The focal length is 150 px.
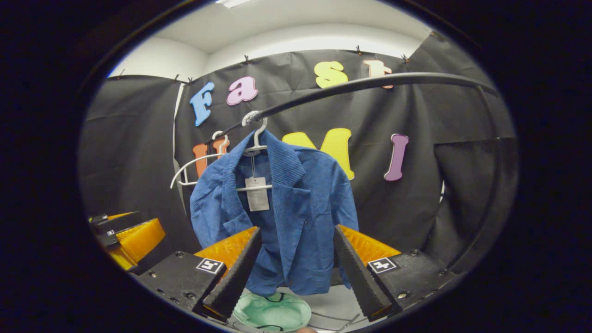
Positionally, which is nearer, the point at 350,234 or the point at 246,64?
the point at 350,234

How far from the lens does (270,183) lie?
1.048ft

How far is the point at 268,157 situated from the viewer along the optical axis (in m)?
0.293

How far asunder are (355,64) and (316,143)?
666mm

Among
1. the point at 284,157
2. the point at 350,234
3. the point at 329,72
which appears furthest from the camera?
the point at 329,72

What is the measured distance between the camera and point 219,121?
728 mm

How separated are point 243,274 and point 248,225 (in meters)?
0.213

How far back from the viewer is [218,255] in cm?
8.3

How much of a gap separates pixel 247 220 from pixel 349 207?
22.5 cm

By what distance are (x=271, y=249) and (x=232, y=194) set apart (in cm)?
20.3

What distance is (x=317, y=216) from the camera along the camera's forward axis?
313 millimetres

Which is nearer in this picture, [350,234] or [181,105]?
[350,234]

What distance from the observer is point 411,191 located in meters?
0.707

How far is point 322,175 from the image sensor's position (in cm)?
30.8

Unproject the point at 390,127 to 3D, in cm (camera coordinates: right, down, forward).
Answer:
(52.2, -27.1, 67.5)

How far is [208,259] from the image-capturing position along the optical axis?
68mm

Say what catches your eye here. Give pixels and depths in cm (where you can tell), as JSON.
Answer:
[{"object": "black rail", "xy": [360, 84], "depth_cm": 14.7}, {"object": "green laundry hamper", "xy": [272, 311]}, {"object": "blue jacket", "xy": [286, 208], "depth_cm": 28.8}, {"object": "white hanger", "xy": [256, 138]}]

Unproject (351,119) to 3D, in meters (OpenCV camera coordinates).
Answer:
(0.284, -0.303, 0.696)
